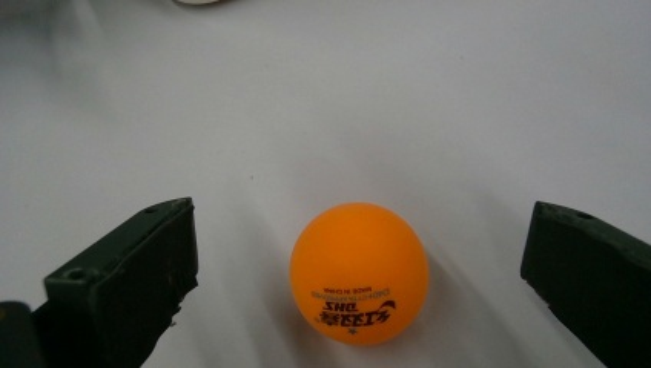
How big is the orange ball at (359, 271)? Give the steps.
Actual size ≈ 3.7 cm
Endpoints: (359, 203), (359, 344)
Size in pixels = 344 - 203 = 141 px
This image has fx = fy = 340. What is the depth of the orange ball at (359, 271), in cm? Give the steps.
Distance from the camera = focal length * actual size / size in pixels = 340 * 3.7 / 141 = 8.9 cm
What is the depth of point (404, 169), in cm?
13.9
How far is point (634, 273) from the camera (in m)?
0.061
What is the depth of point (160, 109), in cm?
17.0
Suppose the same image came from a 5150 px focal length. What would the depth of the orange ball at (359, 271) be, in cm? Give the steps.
Distance from the camera = focal length * actual size / size in pixels = 5150 * 3.7 / 141 = 135.1 cm
